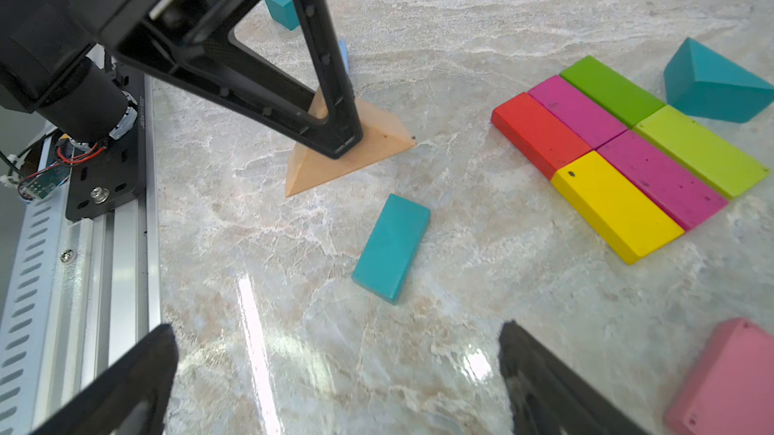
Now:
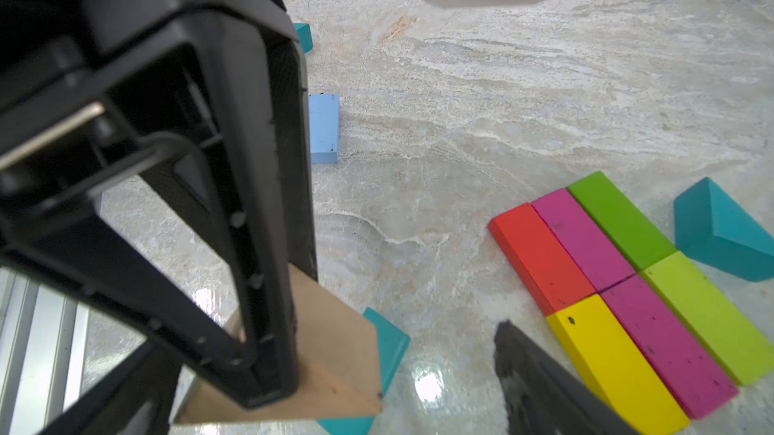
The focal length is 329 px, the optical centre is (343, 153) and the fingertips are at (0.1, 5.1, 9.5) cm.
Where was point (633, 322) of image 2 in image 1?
[628, 166]
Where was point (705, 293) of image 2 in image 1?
[694, 133]
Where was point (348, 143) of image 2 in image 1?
[358, 79]
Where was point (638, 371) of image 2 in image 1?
[635, 201]
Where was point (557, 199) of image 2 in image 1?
[551, 85]
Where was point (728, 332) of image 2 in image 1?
[717, 159]
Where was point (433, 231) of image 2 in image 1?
[442, 133]
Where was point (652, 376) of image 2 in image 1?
[648, 202]
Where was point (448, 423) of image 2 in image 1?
[471, 273]
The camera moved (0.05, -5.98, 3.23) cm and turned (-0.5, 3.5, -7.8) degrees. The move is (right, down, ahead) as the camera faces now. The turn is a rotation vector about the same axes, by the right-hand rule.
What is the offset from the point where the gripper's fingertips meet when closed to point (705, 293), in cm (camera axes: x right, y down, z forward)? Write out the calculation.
In image 1: (694, 133)
Lens distortion: small, but non-square pixels can throw off triangulation
Depth by eye ≈ 19.0 cm
Right of the camera ≈ 21.1 cm
Down from the camera ≈ 7.6 cm
From the fingertips = (right, down, depth) − fingertips = (21.1, 7.6, 19.0) − (0.1, 5.1, 9.5) = (21.0, 2.5, 9.5) cm
Is that point where the fingertips would close? no
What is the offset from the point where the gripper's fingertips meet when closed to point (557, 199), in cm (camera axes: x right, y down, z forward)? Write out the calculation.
In image 1: (551, 85)
Lens distortion: small, but non-square pixels can throw off triangulation
Depth by eye ≈ 22.7 cm
Right of the camera ≈ 14.9 cm
Down from the camera ≈ 3.0 cm
From the fingertips = (right, down, depth) − fingertips = (14.9, 3.0, 22.7) − (0.1, 5.1, 9.5) = (14.8, -2.1, 13.2) cm
Is that point where the fingertips would close? no
